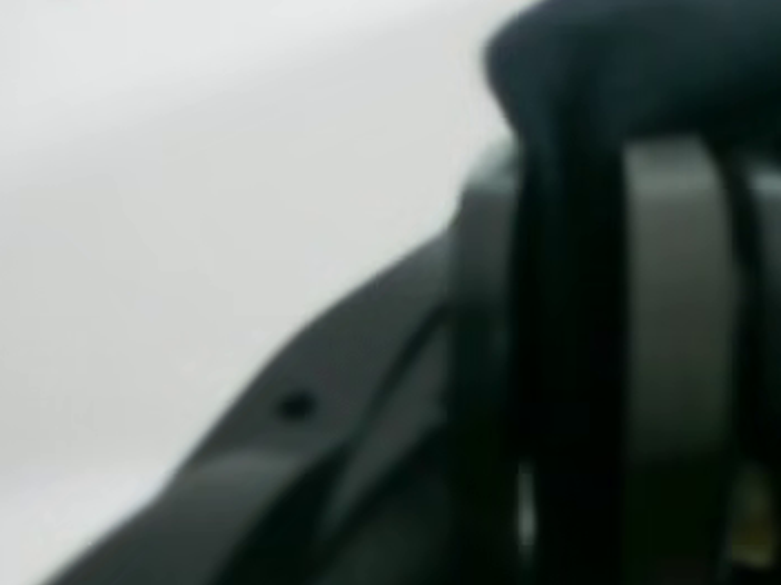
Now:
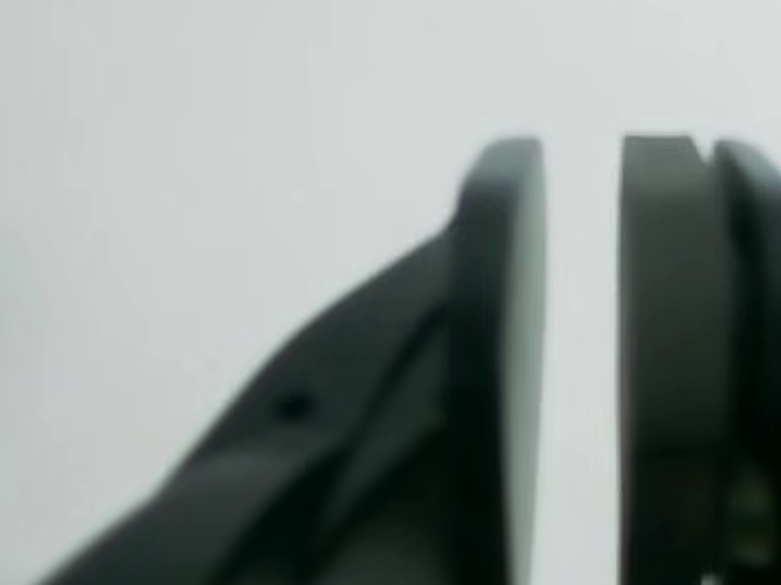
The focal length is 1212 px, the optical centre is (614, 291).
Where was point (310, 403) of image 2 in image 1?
on the gripper
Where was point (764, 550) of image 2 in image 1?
on the gripper
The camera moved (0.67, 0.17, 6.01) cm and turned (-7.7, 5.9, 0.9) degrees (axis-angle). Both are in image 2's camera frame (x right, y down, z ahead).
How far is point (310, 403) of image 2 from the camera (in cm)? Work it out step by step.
Match in image 1: it moves with the camera, so can't triangulate
Depth by eye ≈ 8.7 cm
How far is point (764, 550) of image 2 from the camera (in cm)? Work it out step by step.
Match in image 1: it moves with the camera, so can't triangulate
Depth by eye ≈ 9.6 cm
